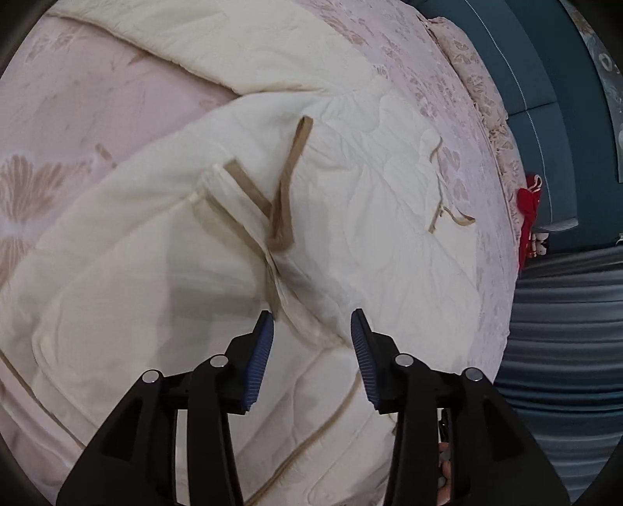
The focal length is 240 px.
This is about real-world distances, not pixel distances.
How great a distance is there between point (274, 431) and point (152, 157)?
0.212 meters

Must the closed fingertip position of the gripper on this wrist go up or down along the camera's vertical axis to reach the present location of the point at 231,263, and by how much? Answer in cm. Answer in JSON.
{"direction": "up", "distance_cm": 2.8}

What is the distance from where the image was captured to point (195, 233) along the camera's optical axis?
130 millimetres

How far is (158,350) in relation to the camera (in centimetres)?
11.8

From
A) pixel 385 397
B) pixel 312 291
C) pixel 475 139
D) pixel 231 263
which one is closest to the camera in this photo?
pixel 385 397

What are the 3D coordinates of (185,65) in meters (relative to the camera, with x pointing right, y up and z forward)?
(-0.102, 0.152, 0.129)

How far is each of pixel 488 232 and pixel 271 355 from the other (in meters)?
0.756

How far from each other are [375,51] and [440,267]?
40.3 cm

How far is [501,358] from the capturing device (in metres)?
0.869

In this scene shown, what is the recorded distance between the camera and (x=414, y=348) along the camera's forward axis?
0.876 feet

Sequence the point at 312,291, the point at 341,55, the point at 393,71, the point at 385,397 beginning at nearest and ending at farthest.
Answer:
the point at 385,397
the point at 312,291
the point at 341,55
the point at 393,71

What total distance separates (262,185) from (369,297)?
13.8 cm

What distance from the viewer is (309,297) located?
0.572ft

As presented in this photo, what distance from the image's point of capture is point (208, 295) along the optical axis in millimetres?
128

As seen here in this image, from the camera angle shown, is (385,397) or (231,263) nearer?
(385,397)

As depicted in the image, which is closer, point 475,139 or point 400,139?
point 400,139

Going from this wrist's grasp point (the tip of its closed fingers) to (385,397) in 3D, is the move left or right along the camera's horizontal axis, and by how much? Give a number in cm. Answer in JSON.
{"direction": "right", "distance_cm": 2.4}

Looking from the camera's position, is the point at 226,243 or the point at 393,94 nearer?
the point at 226,243

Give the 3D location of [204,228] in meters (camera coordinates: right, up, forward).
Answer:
(-0.064, 0.015, 0.133)

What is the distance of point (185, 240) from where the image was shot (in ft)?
0.411

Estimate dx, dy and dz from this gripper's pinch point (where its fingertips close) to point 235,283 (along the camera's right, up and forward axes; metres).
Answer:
(-0.046, 0.016, 0.009)

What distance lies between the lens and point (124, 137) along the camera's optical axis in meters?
0.116

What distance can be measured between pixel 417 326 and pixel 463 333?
17.8 centimetres

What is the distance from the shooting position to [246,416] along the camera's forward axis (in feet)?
0.436

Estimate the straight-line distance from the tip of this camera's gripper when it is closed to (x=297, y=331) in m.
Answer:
0.042

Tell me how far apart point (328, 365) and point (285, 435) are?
2.85 inches

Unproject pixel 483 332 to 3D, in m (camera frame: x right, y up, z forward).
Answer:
(0.533, -0.247, 0.570)
